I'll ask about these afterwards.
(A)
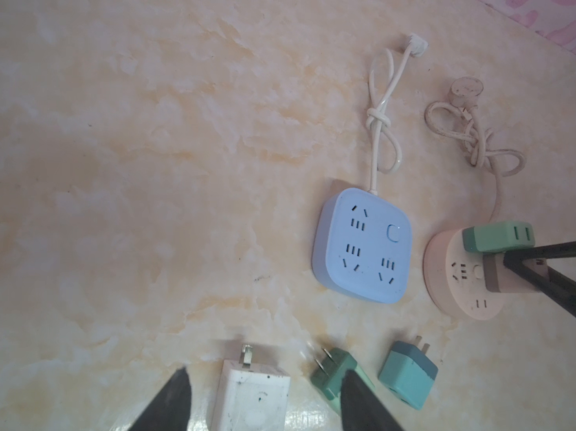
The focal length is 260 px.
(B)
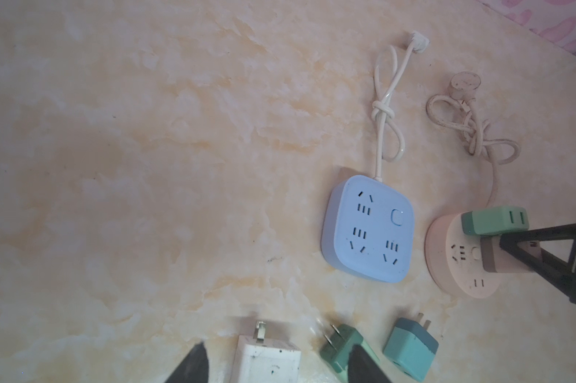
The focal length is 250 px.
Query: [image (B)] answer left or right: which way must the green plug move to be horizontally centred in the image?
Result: left
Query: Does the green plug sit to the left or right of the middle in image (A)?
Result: right
